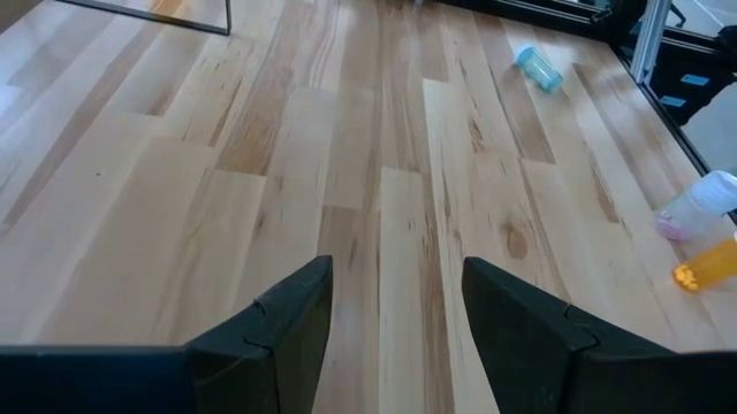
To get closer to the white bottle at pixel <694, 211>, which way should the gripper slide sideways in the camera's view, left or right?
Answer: right
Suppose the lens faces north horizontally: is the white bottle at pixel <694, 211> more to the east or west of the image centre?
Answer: east
